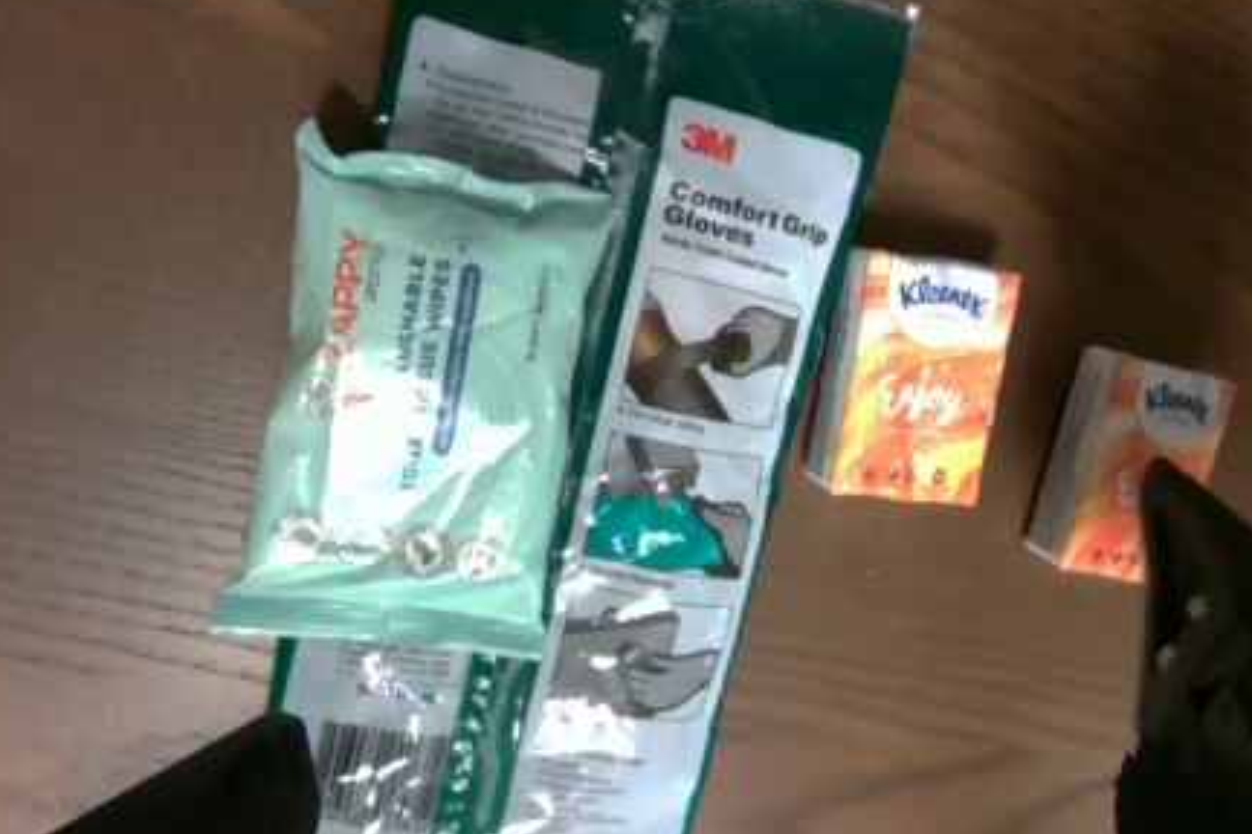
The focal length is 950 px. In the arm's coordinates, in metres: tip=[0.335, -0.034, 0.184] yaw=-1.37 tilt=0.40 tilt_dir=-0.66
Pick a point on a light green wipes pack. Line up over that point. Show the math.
Light green wipes pack: at (444, 262)
Going straight down, the gripper lands at: (523, 450)
Gap right in the image: about -0.019 m
Gap up in the image: about 0.049 m
Image right, in the arm's axes = (cos(yaw), sin(yaw)) = (cos(-1.37), sin(-1.37)) = (0.199, -0.980)
Image up, in the arm's axes = (-sin(yaw), cos(yaw)) = (0.980, 0.199)
Move = gap right * image right + gap up * image up = -0.019 * (0.199, -0.980) + 0.049 * (0.980, 0.199) = (0.044, 0.028) m
New position = tip + move = (0.335, -0.034) + (0.044, 0.028) = (0.379, -0.006) m
Distance to move = sqrt(0.044^2 + 0.028^2) = 0.052 m
Lined up before the move (within 0.02 m)? 0.052 >= 0.02, so no
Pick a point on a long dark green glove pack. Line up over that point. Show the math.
Long dark green glove pack: at (624, 59)
Going straight down, the gripper lands at: (523, 450)
Gap right in the image: about 0.031 m
Gap up in the image: about 0.101 m
Image right, in the arm's axes = (cos(yaw), sin(yaw)) = (cos(-1.37), sin(-1.37)) = (0.199, -0.980)
Image up, in the arm's axes = (-sin(yaw), cos(yaw)) = (0.980, 0.199)
Move = gap right * image right + gap up * image up = 0.031 * (0.199, -0.980) + 0.101 * (0.980, 0.199) = (0.105, -0.010) m
New position = tip + move = (0.335, -0.034) + (0.105, -0.010) = (0.440, -0.044) m
Distance to move = sqrt(0.105^2 + (-0.010)^2) = 0.105 m
Lined up before the move (within 0.02 m)? 0.105 >= 0.02, so no
